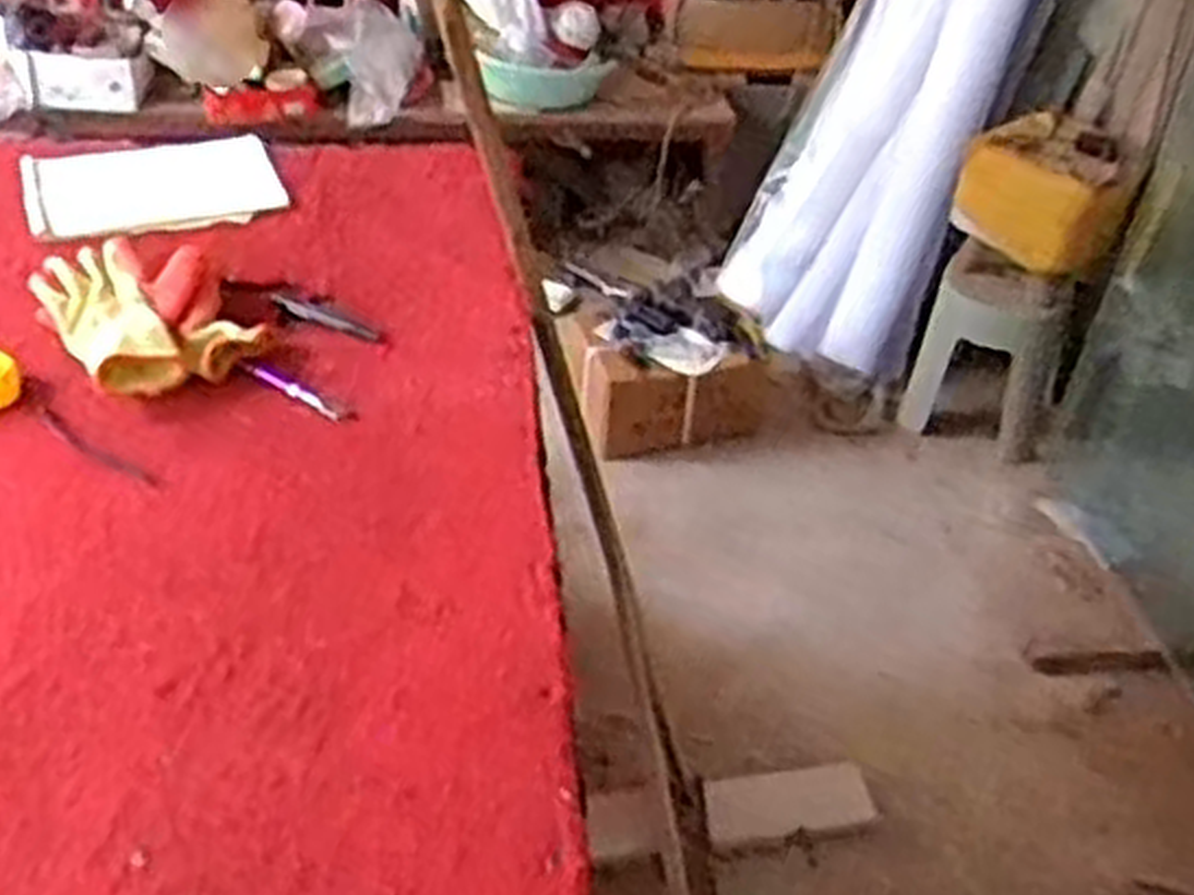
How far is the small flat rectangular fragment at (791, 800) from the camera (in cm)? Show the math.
Endpoints: (707, 816), (870, 793)
Physical span ~ 23.3 cm
Span in the image = sqrt((870 - 707)**2 + (816 - 793)**2) = 165 px
Focal length ~ 1300 px
Distance = focal length * physical span / span in the image = 1300 * 23.3 / 165 = 183.6 cm
